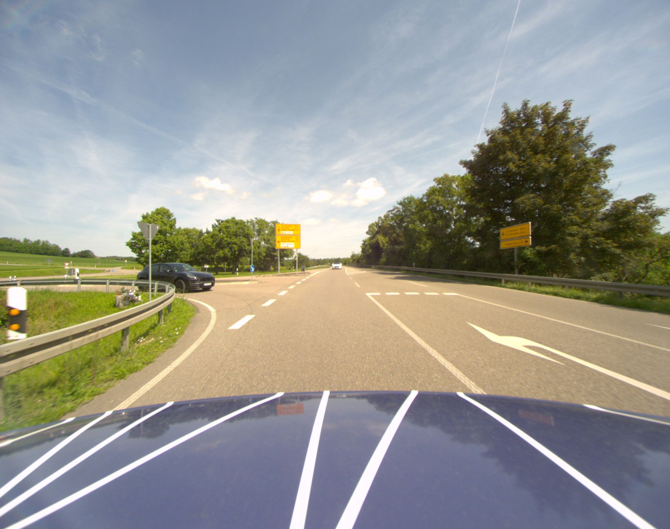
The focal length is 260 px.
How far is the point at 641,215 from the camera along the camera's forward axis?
44.4ft

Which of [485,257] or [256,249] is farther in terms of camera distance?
[256,249]

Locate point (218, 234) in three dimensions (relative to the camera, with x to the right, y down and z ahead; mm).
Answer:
(-20486, -5150, 44625)

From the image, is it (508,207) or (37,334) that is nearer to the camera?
(37,334)

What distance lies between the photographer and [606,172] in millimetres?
15573

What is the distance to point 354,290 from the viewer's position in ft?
44.4

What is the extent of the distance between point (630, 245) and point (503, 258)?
5.53 m

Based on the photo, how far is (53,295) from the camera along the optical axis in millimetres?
12947

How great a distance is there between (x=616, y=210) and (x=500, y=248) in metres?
5.47

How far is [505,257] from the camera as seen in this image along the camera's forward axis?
59.7 ft

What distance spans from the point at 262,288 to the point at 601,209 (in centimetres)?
1877

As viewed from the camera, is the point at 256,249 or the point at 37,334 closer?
the point at 37,334

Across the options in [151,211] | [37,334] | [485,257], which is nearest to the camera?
[37,334]

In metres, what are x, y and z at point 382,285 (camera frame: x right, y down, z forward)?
(2.80, 1.28, 15.76)

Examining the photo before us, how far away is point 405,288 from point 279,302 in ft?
23.6

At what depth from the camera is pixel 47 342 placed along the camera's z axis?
609 centimetres

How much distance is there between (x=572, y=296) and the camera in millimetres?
10782

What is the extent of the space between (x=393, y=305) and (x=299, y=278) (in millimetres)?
16202

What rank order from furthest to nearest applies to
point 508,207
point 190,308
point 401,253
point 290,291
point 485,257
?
point 401,253 → point 485,257 → point 508,207 → point 290,291 → point 190,308

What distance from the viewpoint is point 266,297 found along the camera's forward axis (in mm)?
12283

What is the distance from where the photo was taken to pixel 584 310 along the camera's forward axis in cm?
865

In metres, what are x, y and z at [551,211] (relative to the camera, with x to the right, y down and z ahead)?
(11.76, -2.88, 14.60)

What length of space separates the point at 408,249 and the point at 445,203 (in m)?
15.6
